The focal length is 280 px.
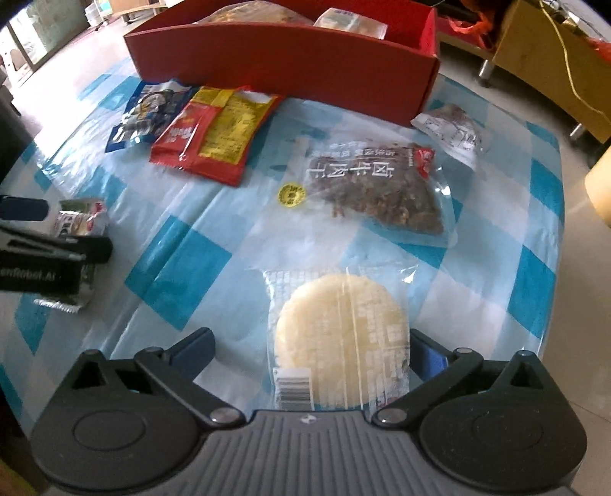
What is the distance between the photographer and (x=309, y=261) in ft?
0.529

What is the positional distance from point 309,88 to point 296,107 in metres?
0.019

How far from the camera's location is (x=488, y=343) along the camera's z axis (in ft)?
0.473

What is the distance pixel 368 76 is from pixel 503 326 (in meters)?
0.192

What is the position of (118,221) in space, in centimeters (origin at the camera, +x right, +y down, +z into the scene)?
(-13.6, -3.2, 17.0)

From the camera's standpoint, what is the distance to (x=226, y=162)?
174mm

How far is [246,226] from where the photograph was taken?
6.63 inches

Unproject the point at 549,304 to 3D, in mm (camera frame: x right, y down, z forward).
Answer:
(178, 29, 152)

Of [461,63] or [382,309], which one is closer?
[382,309]

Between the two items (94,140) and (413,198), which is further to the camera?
(94,140)

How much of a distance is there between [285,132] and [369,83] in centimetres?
7.2

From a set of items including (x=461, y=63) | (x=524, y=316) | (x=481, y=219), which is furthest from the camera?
(x=461, y=63)

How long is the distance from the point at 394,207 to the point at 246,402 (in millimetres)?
136

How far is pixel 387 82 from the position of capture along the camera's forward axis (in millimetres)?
165

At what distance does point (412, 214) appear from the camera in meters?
0.155

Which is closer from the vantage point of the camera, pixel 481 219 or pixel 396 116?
pixel 481 219

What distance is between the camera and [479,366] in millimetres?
75

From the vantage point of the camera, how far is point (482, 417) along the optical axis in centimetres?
4.9

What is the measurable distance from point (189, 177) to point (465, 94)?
0.278 m

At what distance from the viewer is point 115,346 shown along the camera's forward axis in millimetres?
144

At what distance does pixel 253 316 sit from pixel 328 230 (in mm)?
66

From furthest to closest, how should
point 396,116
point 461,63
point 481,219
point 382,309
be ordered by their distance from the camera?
point 461,63 > point 396,116 > point 481,219 > point 382,309

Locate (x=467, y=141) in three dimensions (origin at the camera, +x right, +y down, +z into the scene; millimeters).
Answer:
(117, -91, 171)
